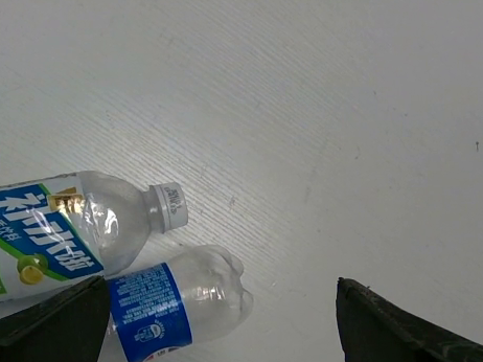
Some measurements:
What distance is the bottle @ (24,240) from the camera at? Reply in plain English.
The bottle @ (24,240) appears at a camera distance of 21.3 cm.
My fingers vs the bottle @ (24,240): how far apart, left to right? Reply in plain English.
The side offset from the fingertips to the bottle @ (24,240) works out to 10.5 cm left.
